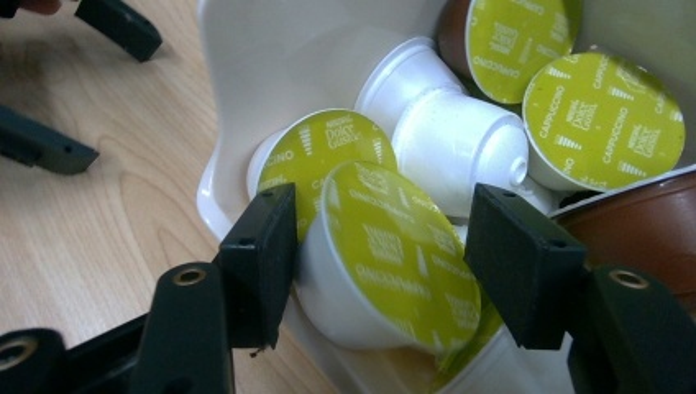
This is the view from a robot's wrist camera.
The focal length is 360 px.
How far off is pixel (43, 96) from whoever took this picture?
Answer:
200 millimetres
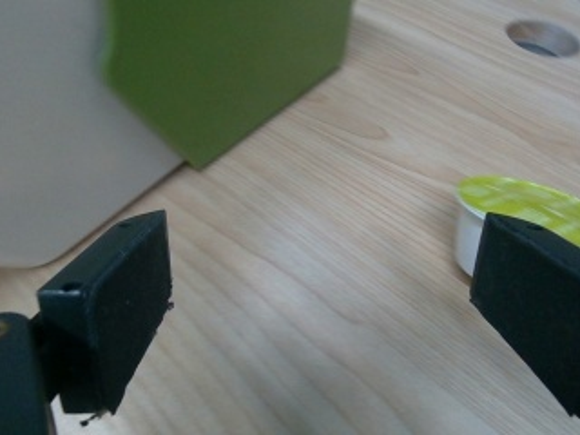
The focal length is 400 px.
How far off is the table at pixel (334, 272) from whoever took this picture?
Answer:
160 millimetres
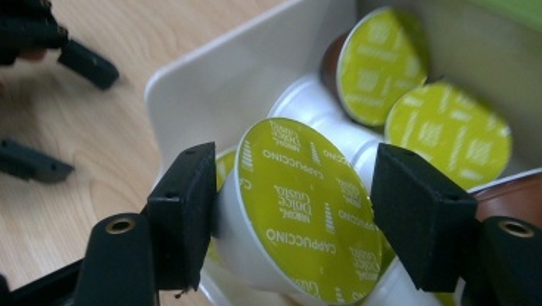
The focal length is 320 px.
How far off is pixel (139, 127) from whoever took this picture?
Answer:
238 millimetres
